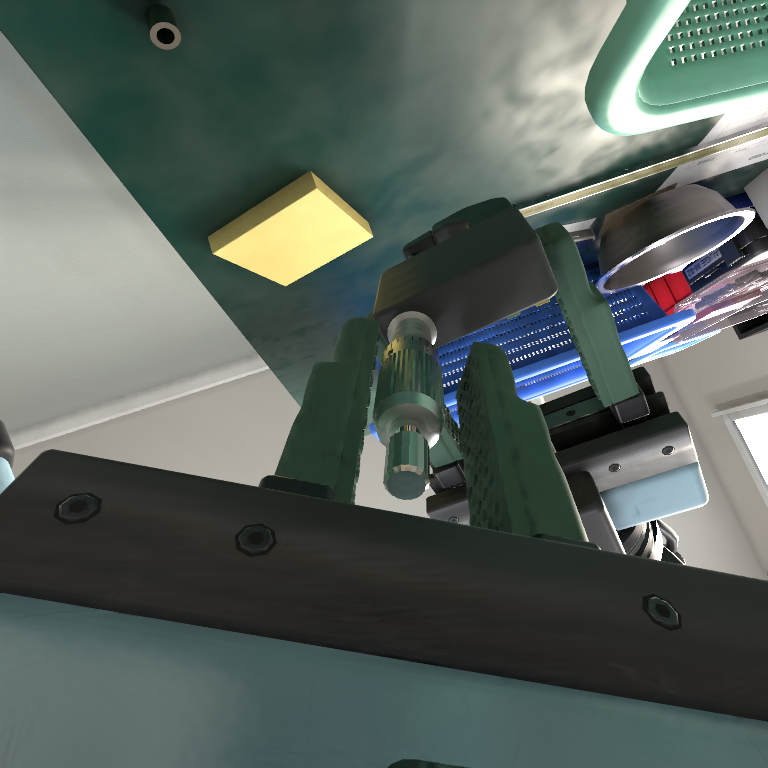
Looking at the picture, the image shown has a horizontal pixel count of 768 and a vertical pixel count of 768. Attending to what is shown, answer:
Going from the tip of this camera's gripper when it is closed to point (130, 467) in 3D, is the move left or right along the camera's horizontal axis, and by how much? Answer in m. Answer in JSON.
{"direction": "left", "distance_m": 0.044}

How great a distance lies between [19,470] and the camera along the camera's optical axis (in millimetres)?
2507

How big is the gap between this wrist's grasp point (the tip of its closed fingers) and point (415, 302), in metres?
0.025

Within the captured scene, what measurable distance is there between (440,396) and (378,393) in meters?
0.016

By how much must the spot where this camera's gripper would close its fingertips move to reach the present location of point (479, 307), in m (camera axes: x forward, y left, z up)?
(0.015, -0.021, 0.018)

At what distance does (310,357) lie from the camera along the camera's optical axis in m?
0.577

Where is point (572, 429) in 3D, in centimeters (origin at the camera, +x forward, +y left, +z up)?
(21.9, -8.3, -2.0)

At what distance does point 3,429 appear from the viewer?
491mm

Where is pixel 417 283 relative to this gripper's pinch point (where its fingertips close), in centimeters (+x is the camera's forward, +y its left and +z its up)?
(2.3, -0.1, 2.8)

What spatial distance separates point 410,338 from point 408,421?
0.036 meters

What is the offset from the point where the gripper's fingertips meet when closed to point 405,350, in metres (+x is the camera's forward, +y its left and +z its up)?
(-0.011, 0.005, 0.002)

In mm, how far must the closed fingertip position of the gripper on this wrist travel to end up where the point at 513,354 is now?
435

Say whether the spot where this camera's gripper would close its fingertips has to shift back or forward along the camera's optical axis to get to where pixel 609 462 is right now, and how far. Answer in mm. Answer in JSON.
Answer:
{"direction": "forward", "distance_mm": 48}

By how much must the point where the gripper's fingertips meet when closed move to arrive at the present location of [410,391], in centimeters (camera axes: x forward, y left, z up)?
(-2.9, 0.4, -1.0)

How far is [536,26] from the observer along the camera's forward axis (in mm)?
231

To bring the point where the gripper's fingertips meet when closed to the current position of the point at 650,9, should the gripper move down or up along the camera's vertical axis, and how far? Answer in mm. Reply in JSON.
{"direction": "up", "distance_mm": 107}

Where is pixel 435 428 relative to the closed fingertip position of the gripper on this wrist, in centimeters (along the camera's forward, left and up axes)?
(-3.0, -0.2, -1.9)

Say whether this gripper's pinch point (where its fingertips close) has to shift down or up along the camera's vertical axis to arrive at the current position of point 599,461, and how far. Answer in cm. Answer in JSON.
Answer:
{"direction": "down", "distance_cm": 3.9}

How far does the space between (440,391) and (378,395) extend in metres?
0.017

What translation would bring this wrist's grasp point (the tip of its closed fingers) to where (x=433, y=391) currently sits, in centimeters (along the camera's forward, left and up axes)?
(-2.6, -0.2, -1.0)
